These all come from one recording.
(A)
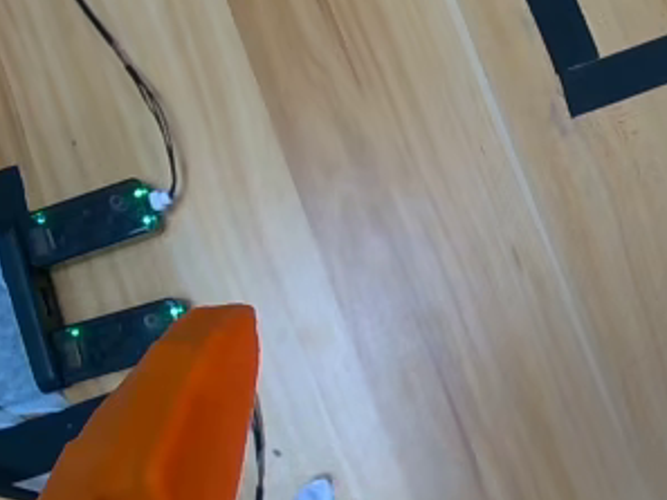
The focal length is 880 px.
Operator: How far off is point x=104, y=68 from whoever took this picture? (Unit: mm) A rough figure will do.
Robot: 399 millimeters
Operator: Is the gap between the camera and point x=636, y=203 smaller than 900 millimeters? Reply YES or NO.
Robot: YES
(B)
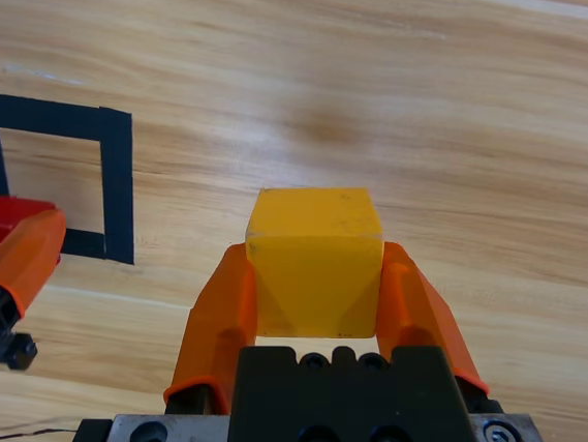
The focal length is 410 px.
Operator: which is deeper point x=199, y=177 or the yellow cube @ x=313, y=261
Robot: Point x=199, y=177
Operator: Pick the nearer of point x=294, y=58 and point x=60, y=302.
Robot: Point x=294, y=58
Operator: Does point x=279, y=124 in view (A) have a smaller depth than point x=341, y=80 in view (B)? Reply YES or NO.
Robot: NO
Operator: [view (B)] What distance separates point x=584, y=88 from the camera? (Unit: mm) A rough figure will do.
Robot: 220 millimeters
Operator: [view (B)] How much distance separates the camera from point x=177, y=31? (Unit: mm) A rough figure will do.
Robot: 221 millimeters
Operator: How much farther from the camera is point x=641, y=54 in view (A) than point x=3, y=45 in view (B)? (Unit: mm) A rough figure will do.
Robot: 131 millimeters
